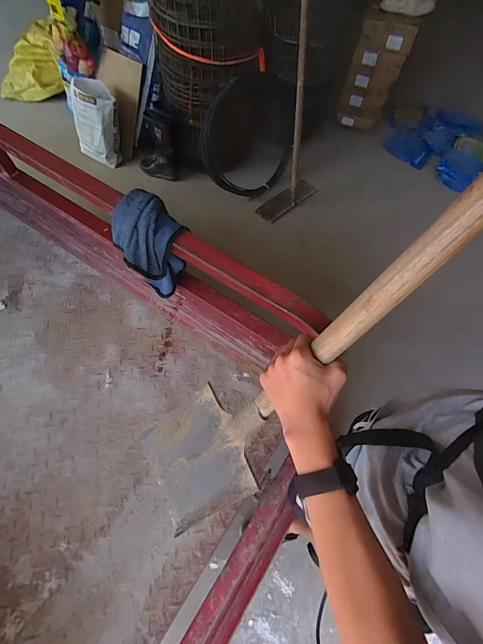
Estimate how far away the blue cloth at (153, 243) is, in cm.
64.5
